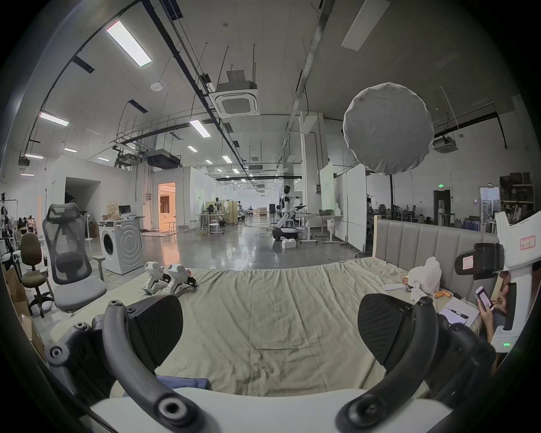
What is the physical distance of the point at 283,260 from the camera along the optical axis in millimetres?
2872

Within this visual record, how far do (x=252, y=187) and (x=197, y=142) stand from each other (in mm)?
3609

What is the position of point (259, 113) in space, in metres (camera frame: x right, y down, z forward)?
(-0.278, -2.532, 3.384)

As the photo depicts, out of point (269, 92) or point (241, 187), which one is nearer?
point (269, 92)

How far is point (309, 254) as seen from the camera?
307.3 centimetres

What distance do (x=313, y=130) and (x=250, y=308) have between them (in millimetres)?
6970

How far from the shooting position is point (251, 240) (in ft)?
15.372

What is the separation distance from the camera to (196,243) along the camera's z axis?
4.307m

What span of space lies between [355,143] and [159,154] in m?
6.841

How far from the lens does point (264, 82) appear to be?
13.394ft

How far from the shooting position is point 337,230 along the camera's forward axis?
4219 mm

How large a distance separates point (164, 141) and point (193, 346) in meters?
7.946

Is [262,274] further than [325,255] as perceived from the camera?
No

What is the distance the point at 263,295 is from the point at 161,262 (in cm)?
275.9

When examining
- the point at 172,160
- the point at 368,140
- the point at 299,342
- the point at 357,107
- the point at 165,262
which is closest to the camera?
the point at 299,342

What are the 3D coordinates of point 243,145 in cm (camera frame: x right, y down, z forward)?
(-151.4, -391.3, 810.2)

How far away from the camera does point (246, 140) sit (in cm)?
774.7

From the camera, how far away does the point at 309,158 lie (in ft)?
19.782

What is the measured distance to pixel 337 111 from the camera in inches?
209.24

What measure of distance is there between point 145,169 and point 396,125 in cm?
847.2

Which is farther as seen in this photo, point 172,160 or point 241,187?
point 241,187

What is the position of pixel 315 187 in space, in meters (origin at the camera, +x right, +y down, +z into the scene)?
(1.718, -1.155, 5.964)

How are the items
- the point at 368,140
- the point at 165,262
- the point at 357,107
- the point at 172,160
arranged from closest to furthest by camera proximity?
1. the point at 357,107
2. the point at 368,140
3. the point at 165,262
4. the point at 172,160
